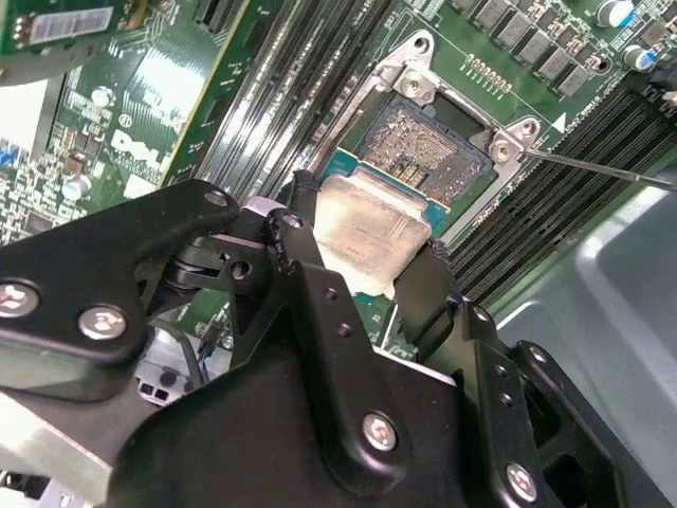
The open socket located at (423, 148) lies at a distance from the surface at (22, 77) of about 13.2 cm.
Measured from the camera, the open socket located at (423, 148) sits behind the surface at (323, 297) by 8.6 cm.
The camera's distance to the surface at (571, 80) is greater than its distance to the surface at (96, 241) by 8.0 cm.
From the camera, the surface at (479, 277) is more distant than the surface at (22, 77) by 10.3 cm.
